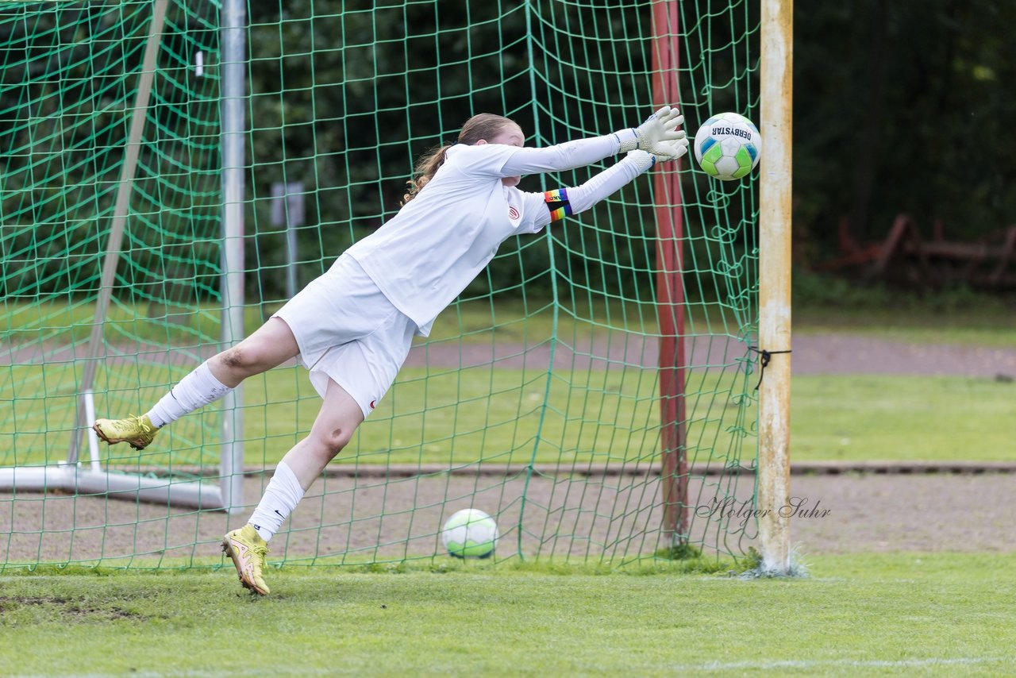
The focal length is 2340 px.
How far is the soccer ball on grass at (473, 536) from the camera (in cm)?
1207.8
